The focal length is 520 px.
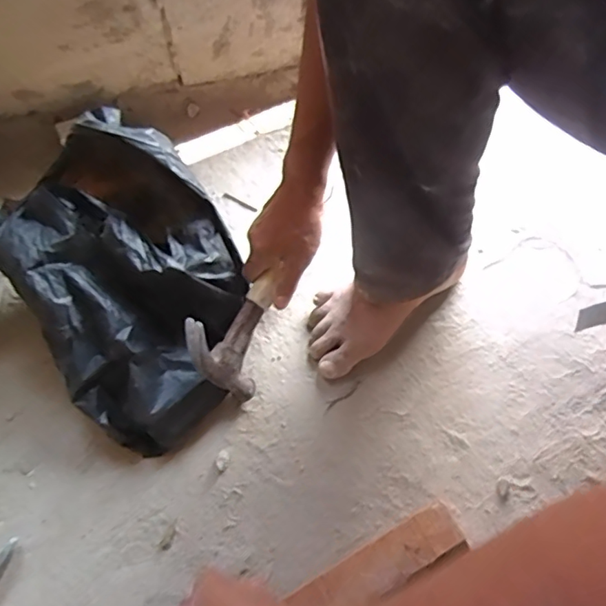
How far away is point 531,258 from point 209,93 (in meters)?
0.506

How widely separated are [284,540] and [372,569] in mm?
93

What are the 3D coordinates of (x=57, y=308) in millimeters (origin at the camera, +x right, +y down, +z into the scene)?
(-233, 5, 513)

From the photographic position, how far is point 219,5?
644 mm

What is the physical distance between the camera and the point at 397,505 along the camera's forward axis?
535mm

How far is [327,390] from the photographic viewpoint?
583 millimetres

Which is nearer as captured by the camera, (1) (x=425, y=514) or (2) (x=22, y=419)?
(1) (x=425, y=514)

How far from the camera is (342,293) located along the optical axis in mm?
610

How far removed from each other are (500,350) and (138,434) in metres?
0.406

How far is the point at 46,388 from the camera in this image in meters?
0.582

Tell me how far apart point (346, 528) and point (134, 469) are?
223 millimetres

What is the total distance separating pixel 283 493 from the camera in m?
0.540

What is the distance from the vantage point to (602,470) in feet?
1.762

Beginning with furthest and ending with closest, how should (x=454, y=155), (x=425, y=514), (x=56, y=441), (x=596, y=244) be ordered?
(x=596, y=244)
(x=56, y=441)
(x=425, y=514)
(x=454, y=155)

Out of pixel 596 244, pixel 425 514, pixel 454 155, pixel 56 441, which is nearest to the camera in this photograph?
pixel 454 155

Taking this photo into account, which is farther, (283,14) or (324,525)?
(283,14)

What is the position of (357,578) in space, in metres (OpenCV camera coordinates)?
(0.051, 0.249, 0.478)

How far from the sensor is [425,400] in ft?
1.867

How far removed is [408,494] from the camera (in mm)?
538

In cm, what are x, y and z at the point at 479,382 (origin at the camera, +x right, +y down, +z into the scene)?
(20.1, 9.0, 58.0)

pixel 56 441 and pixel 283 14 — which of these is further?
pixel 283 14

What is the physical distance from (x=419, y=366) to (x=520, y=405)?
0.121m

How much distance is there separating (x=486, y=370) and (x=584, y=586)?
374mm
